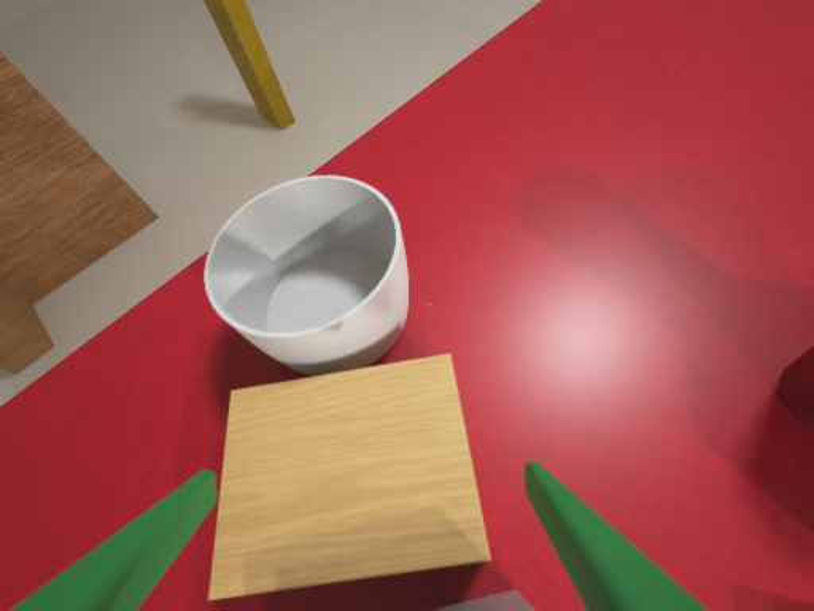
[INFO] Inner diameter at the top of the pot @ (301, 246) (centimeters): 11.9
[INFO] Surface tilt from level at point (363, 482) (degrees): 0
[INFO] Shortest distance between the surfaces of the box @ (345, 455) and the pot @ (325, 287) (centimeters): 1.2
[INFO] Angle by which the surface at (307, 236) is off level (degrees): 84
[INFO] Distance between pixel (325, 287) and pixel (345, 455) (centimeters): 14.7
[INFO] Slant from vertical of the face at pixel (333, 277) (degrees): 90
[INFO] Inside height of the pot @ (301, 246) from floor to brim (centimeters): 7.1
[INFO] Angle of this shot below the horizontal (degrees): 59
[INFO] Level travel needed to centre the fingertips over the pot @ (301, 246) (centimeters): 15.6
